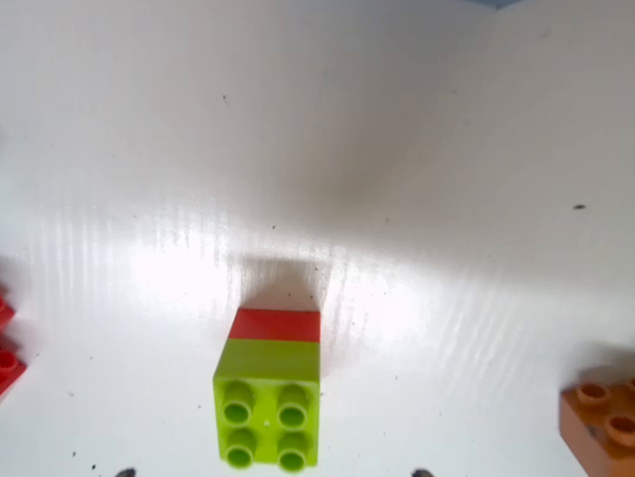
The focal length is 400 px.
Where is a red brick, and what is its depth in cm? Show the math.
Location: (275, 323)
Edges: (232, 323), (319, 327)
Apparent span = √((319 - 232)² + (327 - 323)²) = 87 px
Actual span ≈ 3.1 cm
Depth = focal length × actual span / apparent span = 400 × 3.1 / 87 = 14.3 cm
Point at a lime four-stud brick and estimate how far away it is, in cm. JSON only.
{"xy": [267, 409], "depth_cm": 12.2}
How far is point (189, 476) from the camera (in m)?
0.184
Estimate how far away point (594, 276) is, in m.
0.138
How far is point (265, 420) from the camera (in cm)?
12.4
